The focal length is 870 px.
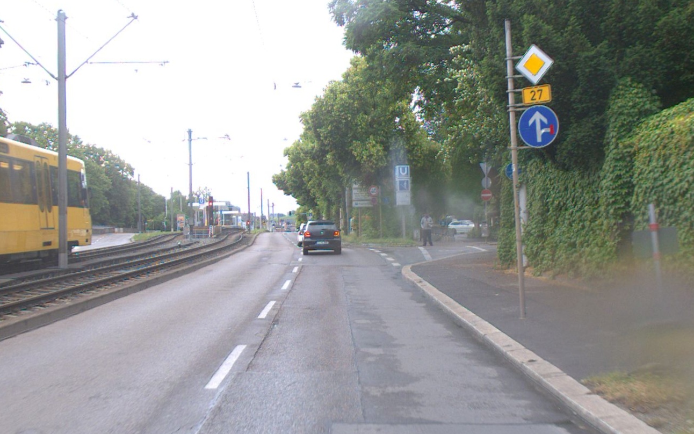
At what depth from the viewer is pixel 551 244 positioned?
783 inches

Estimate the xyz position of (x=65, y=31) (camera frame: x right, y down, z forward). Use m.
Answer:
(-8.45, -5.30, 26.17)

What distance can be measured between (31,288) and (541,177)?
12.0m

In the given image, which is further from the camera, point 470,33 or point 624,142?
point 470,33

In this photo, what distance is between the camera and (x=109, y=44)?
26.1m

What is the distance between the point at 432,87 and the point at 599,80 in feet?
43.0

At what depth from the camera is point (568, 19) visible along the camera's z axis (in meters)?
15.8

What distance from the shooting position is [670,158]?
45.0 ft

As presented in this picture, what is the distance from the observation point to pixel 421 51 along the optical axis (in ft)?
90.1

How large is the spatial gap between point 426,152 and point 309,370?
44.7 metres

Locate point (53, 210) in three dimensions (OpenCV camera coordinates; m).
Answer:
(-9.09, -0.20, 26.97)

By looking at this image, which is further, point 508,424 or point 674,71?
point 674,71

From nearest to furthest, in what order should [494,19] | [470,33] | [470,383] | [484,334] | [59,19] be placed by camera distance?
[470,383]
[484,334]
[494,19]
[470,33]
[59,19]

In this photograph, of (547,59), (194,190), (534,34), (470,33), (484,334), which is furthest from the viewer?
(194,190)

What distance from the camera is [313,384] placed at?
27.8ft

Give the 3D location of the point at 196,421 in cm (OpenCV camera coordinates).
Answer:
(-119, 155, 687)

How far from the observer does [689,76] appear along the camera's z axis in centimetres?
1491

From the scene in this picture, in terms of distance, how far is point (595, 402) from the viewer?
7251 mm

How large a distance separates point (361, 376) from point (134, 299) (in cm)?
969

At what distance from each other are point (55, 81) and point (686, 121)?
19.0 metres

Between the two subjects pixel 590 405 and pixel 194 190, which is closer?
pixel 590 405

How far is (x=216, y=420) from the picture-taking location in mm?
6980

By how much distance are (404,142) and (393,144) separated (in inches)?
29.1
